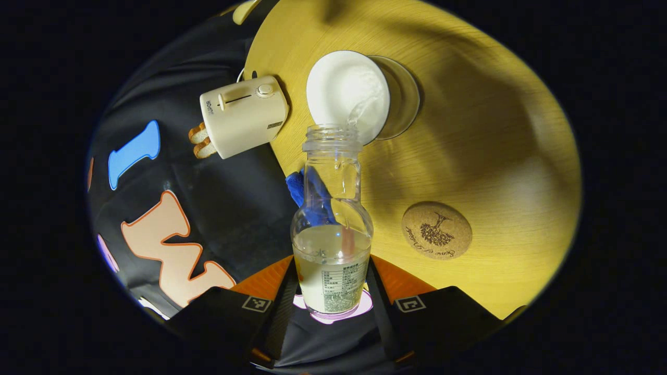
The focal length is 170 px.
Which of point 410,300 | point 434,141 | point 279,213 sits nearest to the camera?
point 410,300

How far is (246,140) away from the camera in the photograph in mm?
303

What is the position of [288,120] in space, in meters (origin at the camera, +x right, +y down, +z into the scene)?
(-0.095, -0.168, 0.315)

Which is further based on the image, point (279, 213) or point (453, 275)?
point (279, 213)

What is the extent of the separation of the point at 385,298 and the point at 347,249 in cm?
4.3

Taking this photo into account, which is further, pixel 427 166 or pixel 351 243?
pixel 427 166

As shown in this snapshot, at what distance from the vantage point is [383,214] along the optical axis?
221mm

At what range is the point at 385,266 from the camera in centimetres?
11.3

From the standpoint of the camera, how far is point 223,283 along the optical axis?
0.330 m

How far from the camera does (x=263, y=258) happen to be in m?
0.423

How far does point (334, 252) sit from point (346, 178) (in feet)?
0.170

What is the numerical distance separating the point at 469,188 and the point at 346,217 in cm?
11.1

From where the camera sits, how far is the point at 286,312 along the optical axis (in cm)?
7.4

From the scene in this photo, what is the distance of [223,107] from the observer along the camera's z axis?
19.8 cm

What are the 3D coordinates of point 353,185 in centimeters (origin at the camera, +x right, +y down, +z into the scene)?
(1.2, -0.3, 10.2)

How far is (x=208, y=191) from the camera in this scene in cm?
36.1

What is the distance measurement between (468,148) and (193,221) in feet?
1.849

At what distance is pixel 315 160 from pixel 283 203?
40.9cm

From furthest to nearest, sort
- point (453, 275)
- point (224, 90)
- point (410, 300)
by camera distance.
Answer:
point (224, 90) > point (453, 275) > point (410, 300)

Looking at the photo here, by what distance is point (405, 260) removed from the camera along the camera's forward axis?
22.9 centimetres

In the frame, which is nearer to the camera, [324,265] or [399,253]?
[324,265]

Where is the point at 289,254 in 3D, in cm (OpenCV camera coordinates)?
(-13.5, 22.7, 46.7)

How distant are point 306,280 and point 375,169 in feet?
0.504
